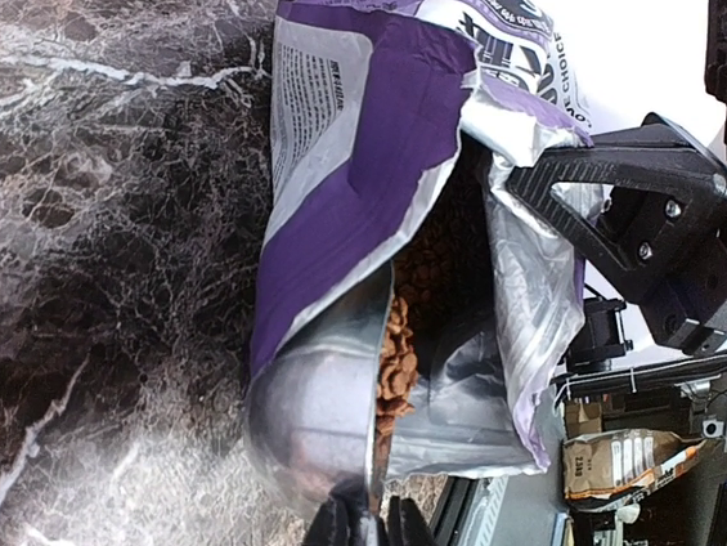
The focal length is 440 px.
Is the point at [505, 50] located more distant from the camera compared to the point at [716, 267]?
Yes

Is the point at [130, 416] located more distant from the camera compared to the point at [717, 412]?
No

Is the point at [142, 401] located more distant from the camera compared to the point at [561, 533]?
No

